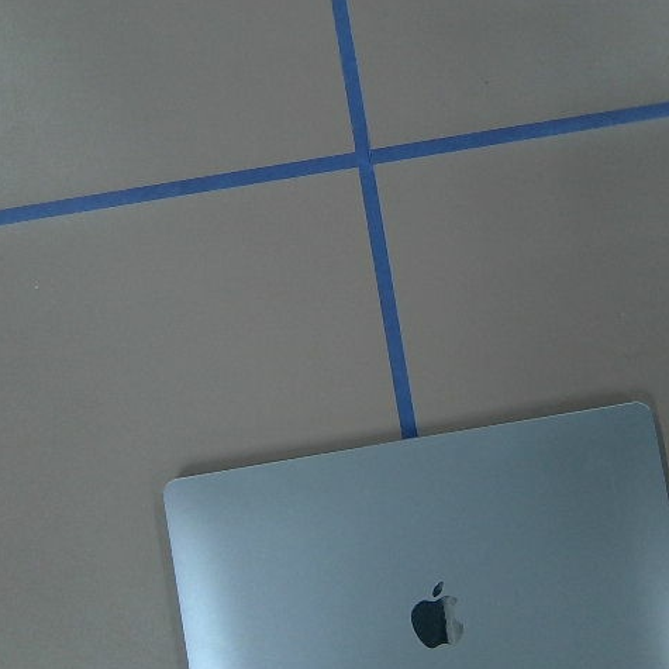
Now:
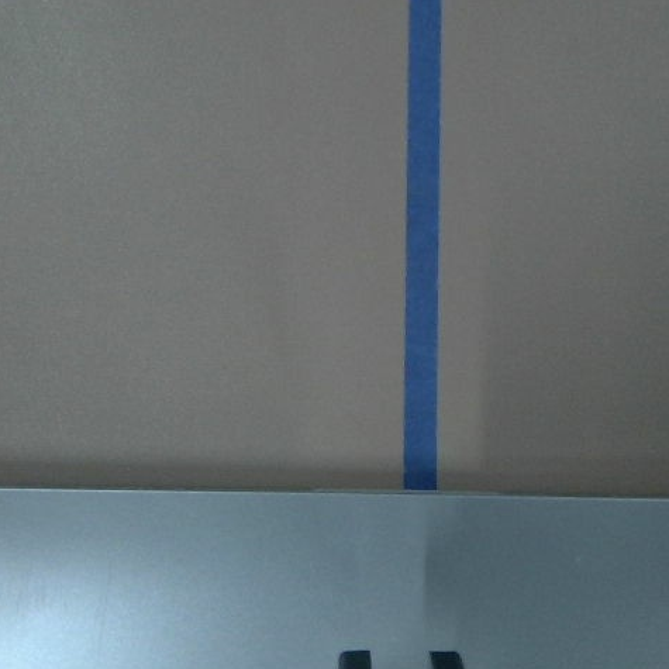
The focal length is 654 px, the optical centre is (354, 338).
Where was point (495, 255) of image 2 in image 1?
[426, 321]
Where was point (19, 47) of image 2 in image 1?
[176, 257]
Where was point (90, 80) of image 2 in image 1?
[216, 268]
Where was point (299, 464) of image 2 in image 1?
[351, 435]
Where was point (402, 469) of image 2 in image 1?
[400, 430]
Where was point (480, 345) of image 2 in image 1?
[427, 364]
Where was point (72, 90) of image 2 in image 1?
[208, 274]
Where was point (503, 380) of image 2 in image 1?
[440, 379]
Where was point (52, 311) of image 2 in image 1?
[218, 384]
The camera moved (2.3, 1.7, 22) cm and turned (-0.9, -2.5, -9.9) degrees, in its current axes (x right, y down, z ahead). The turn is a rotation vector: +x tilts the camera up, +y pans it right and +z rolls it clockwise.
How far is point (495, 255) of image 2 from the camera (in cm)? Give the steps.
In image 1: (426, 321)
Lens distortion: small
Corrected for the turn = (426, 321) rotated by (0.9, 2.5, 9.9) degrees = (458, 326)
Disparity in y = 326 - 255 = 71 px
Pixels from centre = 326 - 338 = -12 px
Depth = (focal length × move down - pixels from centre × move ahead) / disparity = (654 × 1.7 - (-12) × 22) / 71 = (1111.8 - (-264)) / 71 = 1375.8 / 71 = 19.4 cm
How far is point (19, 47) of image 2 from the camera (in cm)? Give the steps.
In image 1: (176, 257)
Lens distortion: small
Corrected for the turn = (176, 257) rotated by (0.9, 2.5, 9.9) degrees = (223, 221)
Disparity in x = 223 - 19 = 204 px
Pixels from centre = 223 - 354 = -131 px
Depth = (focal length × move right - pixels from centre × move ahead) / disparity = (654 × 2.3 - (-131) × 22) / 204 = (1504.2 - (-2882)) / 204 = 4386.2 / 204 = 21.5 cm
